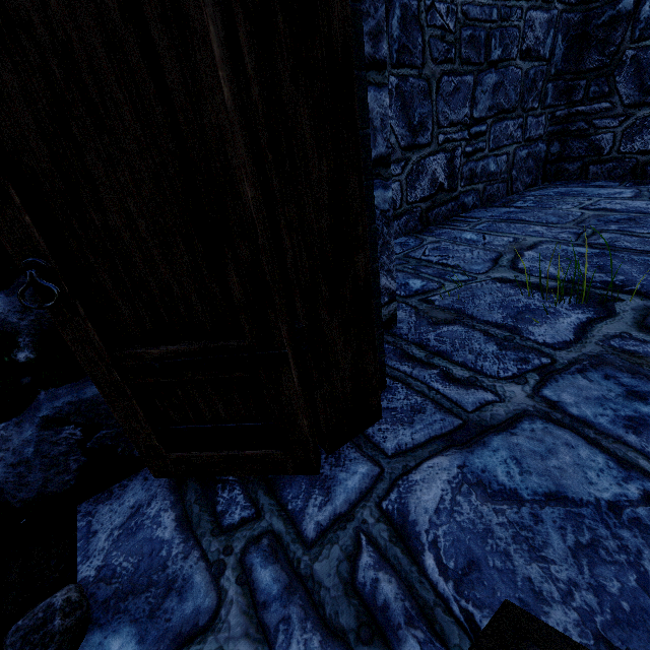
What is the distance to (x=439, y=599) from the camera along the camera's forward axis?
3.42 ft

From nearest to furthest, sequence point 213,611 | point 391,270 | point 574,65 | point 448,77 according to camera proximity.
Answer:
1. point 213,611
2. point 391,270
3. point 448,77
4. point 574,65

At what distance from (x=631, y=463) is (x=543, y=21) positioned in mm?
6212

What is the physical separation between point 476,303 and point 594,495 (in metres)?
1.62

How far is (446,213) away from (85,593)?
524 cm

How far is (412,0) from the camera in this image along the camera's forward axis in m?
3.39

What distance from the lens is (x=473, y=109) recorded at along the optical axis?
4.43 m

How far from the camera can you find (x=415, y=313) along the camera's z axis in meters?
2.63

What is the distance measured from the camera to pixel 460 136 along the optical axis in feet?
14.6

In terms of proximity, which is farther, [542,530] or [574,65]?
[574,65]

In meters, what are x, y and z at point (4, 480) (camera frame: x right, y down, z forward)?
(-1.34, 0.65, 1.36)

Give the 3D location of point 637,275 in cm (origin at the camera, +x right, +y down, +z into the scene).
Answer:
(253, -40, 263)

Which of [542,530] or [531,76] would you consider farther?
[531,76]

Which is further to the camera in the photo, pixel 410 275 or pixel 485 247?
pixel 485 247

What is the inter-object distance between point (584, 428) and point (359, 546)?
3.82 feet

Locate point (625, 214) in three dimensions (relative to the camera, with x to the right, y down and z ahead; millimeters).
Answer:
(3641, -1337, 3943)

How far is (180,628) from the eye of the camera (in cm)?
107

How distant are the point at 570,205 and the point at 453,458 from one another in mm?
4855

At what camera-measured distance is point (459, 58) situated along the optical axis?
4000 mm

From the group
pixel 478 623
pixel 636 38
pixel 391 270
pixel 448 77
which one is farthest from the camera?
pixel 636 38

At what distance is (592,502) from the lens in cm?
122

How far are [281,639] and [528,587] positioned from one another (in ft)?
2.61

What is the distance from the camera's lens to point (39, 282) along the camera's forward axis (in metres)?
1.00
